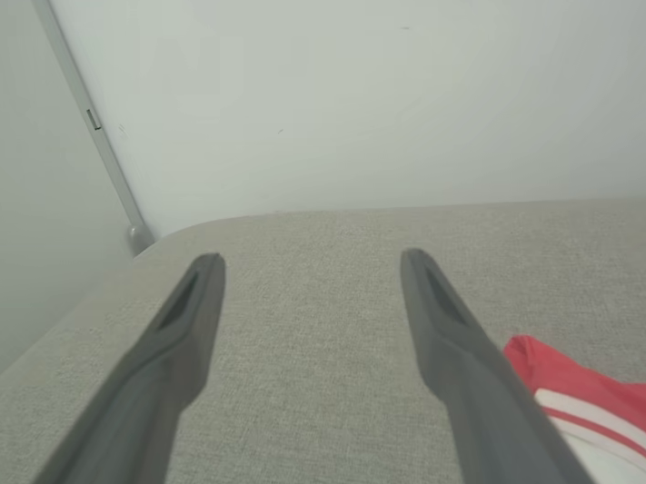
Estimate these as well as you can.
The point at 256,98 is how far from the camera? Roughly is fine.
0.68m
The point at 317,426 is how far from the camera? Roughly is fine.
0.24m
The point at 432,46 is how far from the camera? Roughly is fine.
0.56m
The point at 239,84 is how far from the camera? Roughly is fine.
0.67m
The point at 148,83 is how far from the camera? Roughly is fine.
0.72m
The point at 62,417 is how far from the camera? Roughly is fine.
0.30m
